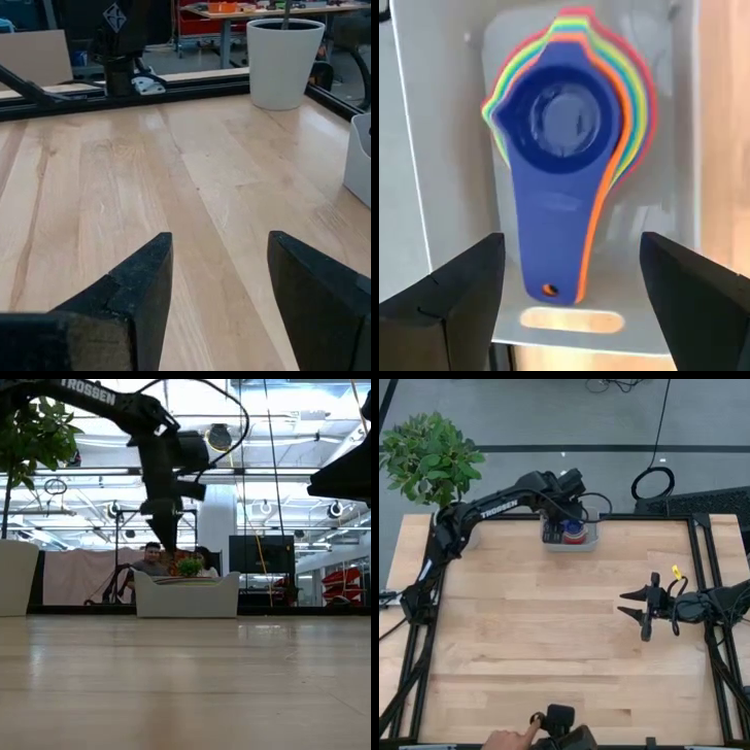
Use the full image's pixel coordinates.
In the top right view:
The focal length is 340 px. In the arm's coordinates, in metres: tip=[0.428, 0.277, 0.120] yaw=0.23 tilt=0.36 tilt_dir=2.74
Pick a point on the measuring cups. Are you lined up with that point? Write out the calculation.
Measuring cups: pixel (567, 113)
Spot straight below the gripper: (601, 216)
Gap right in the picture: about -0.016 m
Gap up in the picture: about 0.047 m
Picture right, in the arm's axes = (cos(yaw), sin(yaw)) = (cos(0.23), sin(0.23)) = (0.974, 0.228)
Picture up, in the arm's axes = (-sin(yaw), cos(yaw)) = (-0.228, 0.974)
Move = gap right * picture right + gap up * picture up = -0.016 * (0.974, 0.228) + 0.047 * (-0.228, 0.974) = (-0.026, 0.042) m
Target = tip + move = (0.428, 0.277) + (-0.026, 0.042) = (0.402, 0.319) m
Distance to move = sqrt((-0.026)^2 + 0.042^2) = 0.049 m
Lined up (within 0.02 m)? 0.049 >= 0.02, so no
